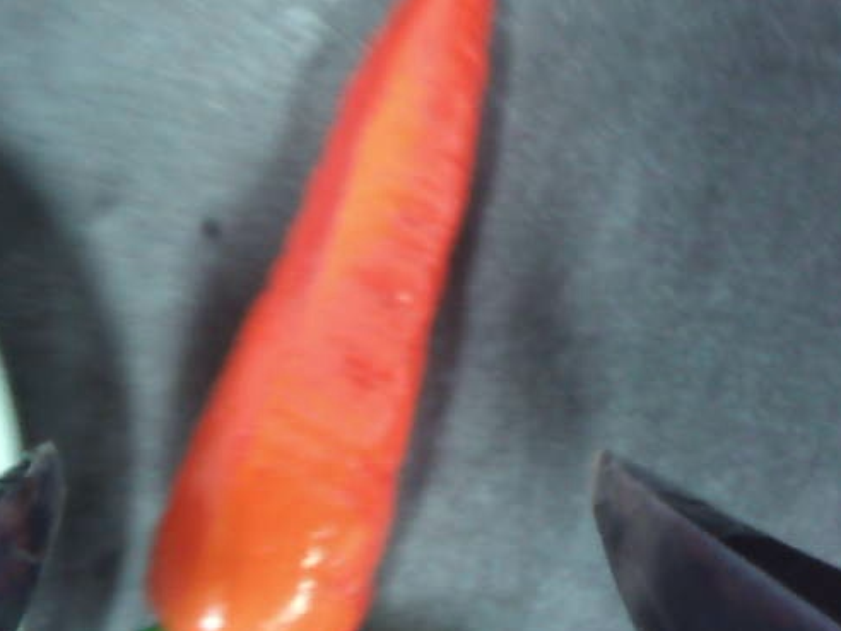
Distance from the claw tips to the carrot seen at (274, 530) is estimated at 1.6 centimetres.
